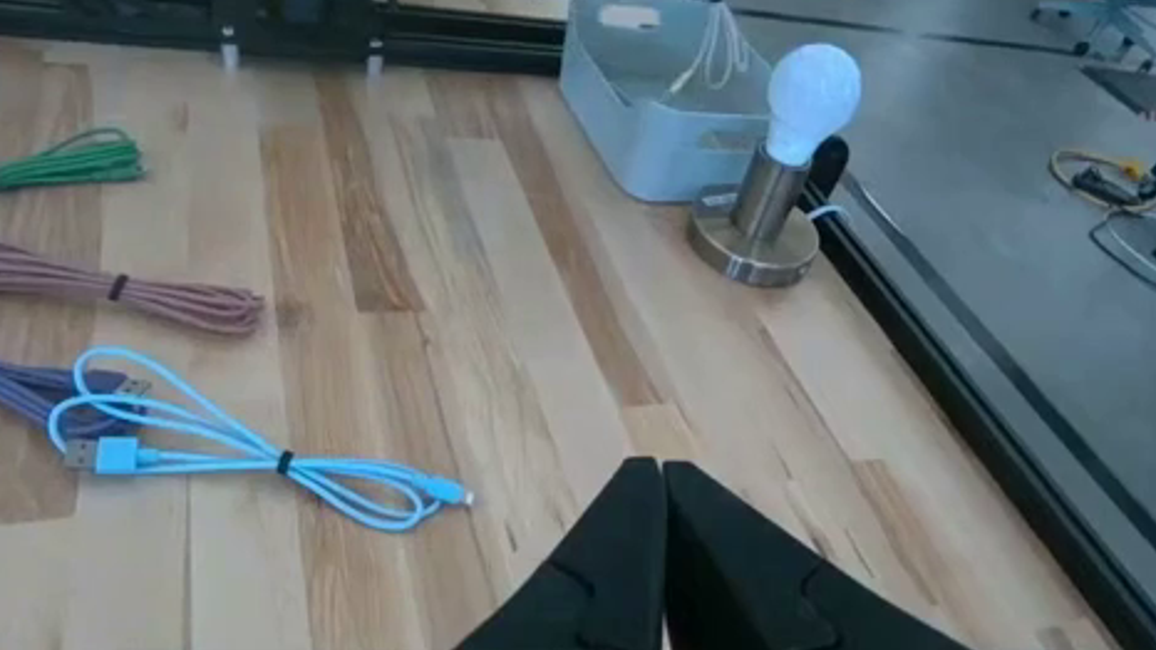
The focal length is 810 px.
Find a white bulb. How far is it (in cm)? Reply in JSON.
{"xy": [817, 88], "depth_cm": 50.3}
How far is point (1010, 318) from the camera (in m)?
2.330
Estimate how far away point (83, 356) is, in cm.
35.6
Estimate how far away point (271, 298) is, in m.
0.449
